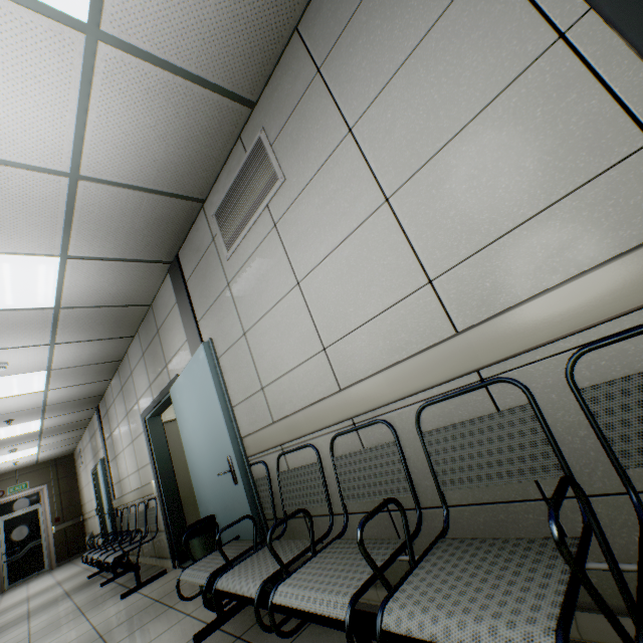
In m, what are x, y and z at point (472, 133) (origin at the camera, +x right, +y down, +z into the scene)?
(0.63, -0.78, 1.33)

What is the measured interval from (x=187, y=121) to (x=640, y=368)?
2803 mm

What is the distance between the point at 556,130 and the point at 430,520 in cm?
176

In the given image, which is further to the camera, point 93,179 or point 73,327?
point 73,327

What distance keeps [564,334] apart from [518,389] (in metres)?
0.28

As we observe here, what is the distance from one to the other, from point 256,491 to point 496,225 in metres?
2.39

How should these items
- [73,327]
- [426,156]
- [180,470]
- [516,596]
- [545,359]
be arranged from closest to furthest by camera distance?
[516,596], [545,359], [426,156], [73,327], [180,470]

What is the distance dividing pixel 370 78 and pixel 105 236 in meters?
2.62

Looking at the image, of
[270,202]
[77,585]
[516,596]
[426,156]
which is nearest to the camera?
[516,596]

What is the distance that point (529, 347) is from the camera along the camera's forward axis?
120 cm

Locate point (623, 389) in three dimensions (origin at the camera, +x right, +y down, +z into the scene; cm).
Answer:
(94, 21, 101)

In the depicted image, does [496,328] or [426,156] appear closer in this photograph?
[496,328]

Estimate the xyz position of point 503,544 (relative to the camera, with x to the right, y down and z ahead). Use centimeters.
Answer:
(62, 75, 109)

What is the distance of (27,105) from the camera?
1.85 m

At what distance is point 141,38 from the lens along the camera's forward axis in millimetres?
1767

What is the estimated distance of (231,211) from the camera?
2.69 metres

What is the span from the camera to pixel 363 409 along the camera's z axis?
1798 millimetres

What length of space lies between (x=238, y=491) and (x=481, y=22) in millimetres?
3129

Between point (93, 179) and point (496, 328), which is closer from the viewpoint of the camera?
point (496, 328)

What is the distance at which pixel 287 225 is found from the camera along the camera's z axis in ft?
7.27

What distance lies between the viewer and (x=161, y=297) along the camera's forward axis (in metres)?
4.08

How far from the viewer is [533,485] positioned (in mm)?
1267

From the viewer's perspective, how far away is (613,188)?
1043mm
